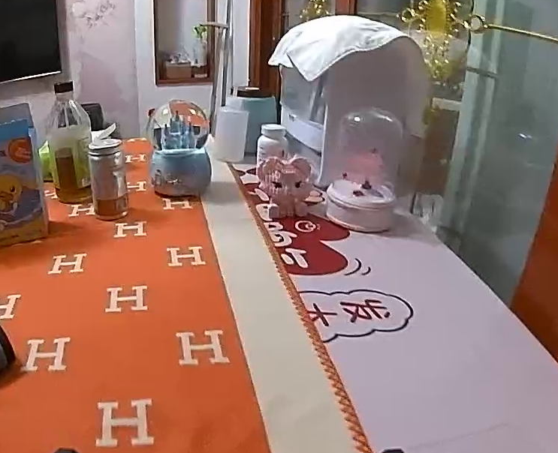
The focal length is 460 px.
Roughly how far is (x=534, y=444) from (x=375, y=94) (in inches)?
21.71

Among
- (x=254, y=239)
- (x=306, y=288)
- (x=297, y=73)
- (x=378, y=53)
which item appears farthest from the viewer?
(x=297, y=73)

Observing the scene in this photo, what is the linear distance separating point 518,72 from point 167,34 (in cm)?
190.8

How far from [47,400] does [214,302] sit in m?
0.20

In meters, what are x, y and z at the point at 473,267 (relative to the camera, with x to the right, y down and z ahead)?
(0.347, 0.058, 0.768)

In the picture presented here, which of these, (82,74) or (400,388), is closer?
(400,388)

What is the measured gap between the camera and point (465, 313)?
19.37 inches

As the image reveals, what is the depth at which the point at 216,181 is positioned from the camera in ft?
2.62

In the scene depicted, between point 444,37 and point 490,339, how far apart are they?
479 mm

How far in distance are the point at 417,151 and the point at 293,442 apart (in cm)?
58.2

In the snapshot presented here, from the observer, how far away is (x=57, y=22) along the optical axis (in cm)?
187.2

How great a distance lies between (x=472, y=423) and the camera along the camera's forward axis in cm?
33.9

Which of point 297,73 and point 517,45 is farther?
point 297,73

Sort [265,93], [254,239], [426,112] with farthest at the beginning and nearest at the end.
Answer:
[265,93], [426,112], [254,239]

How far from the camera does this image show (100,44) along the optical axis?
6.636ft

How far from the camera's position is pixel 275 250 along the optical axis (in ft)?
1.91

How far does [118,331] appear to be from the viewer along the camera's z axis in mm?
413

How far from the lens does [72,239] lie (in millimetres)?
585

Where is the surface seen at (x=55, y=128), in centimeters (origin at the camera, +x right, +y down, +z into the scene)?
(-34.4, -17.1, 65.9)

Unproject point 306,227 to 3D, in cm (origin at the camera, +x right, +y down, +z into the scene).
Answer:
(3.9, 0.1, 65.6)

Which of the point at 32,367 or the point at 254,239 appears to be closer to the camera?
the point at 32,367

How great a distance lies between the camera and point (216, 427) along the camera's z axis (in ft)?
1.04

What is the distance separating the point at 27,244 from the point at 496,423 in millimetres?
601
